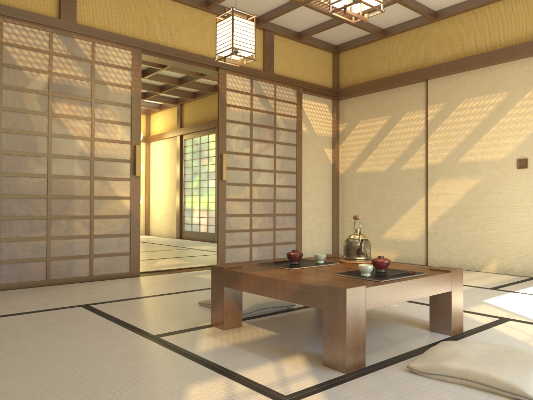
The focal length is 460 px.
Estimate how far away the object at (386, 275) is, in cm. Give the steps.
Endpoints: (342, 276), (425, 272)
True span ≈ 42.7 cm
Apparent span = √((425 - 342)² + (276 - 272)²) = 83 px
Distance from the camera = focal length · true span / apparent span = 460 · 42.7 / 83 = 236.7 cm
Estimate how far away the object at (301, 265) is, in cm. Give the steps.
Endpoints: (257, 264), (338, 263)
True span ≈ 48.8 cm
Apparent span = √((338 - 257)² + (264 - 263)²) = 81 px
Distance from the camera = focal length · true span / apparent span = 460 · 48.8 / 81 = 277.1 cm
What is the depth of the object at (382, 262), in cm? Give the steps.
Endpoints: (371, 261), (390, 261)
True span ≈ 10.2 cm
Apparent span = 390 - 371 = 19 px
Distance from the camera = focal length · true span / apparent span = 460 · 10.2 / 19 = 246.9 cm
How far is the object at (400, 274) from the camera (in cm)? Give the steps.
Endpoints: (391, 276), (413, 272)
True span ≈ 11.6 cm
Apparent span = √((413 - 391)² + (276 - 272)²) = 22 px
Distance from the camera = focal length · true span / apparent span = 460 · 11.6 / 22 = 242.5 cm
